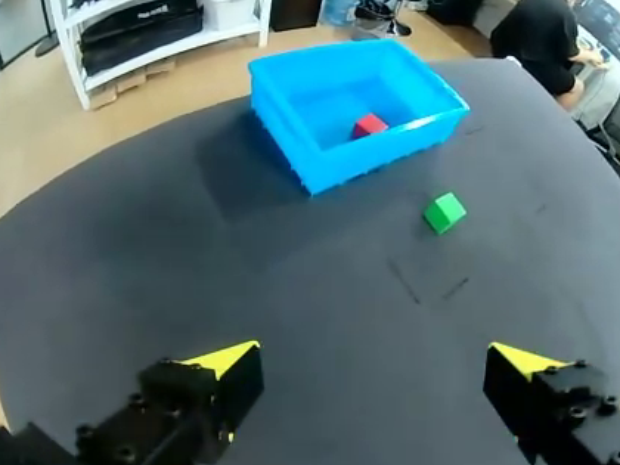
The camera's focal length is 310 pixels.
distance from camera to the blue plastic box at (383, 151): 32 cm
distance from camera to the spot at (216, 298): 27 cm
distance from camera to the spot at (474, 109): 45 cm
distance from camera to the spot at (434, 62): 50 cm
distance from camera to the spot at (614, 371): 25 cm
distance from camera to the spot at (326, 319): 27 cm
